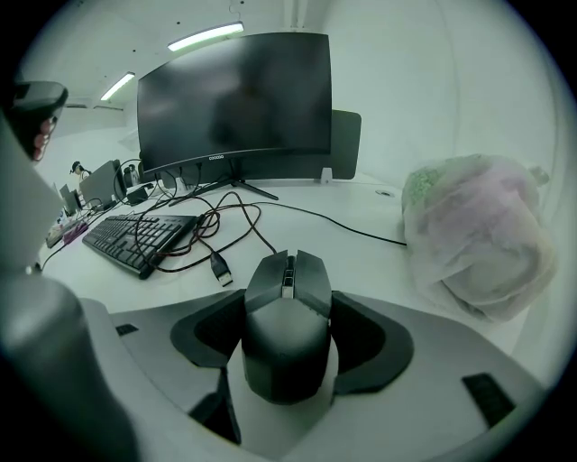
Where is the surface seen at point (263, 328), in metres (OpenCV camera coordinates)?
(-0.016, 0.064, 0.074)

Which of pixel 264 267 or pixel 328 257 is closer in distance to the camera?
pixel 264 267

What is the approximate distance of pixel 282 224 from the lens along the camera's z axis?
236mm

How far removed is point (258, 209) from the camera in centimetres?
28.7

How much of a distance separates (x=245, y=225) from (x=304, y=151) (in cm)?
24.9

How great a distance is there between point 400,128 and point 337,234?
632 millimetres

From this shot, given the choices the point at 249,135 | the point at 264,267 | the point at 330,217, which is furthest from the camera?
the point at 249,135

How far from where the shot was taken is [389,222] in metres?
0.241

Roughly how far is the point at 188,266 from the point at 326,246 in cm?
18.2

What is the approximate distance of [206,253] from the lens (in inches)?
6.64

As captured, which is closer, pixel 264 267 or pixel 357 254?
pixel 264 267

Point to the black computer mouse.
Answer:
(289, 291)

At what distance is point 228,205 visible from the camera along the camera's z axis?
0.295m

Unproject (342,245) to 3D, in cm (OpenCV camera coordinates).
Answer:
(7.6, 2.6, 18.5)

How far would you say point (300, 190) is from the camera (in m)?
0.402

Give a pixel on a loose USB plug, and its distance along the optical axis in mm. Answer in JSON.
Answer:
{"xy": [220, 268], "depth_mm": 135}

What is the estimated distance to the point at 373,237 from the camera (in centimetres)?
19.8

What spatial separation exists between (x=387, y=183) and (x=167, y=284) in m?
0.806

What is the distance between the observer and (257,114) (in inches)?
11.01
